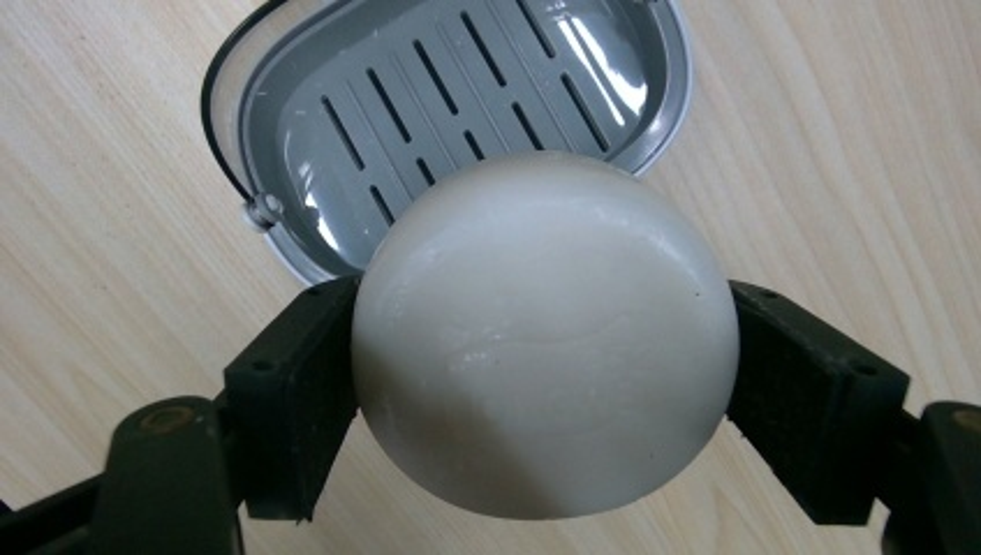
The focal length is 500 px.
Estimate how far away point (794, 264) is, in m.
0.203
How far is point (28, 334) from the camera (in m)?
0.195
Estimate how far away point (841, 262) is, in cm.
20.3
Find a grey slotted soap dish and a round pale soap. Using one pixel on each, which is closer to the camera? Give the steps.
Grey slotted soap dish: at (369, 93), depth: about 16.9 cm
Round pale soap: at (547, 341), depth: about 7.5 cm
Comparison: 7.5 < 16.9
Closer to the camera: round pale soap
